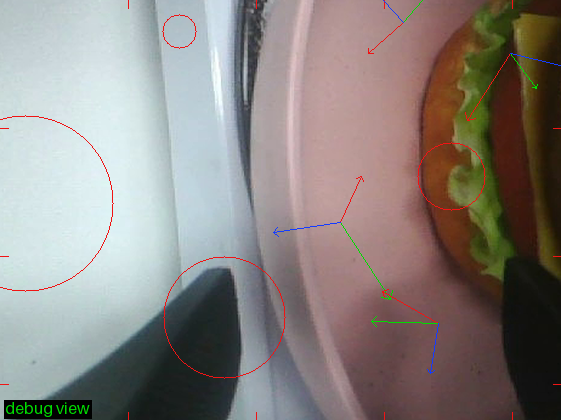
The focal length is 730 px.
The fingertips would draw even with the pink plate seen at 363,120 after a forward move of 6.7 centimeters.
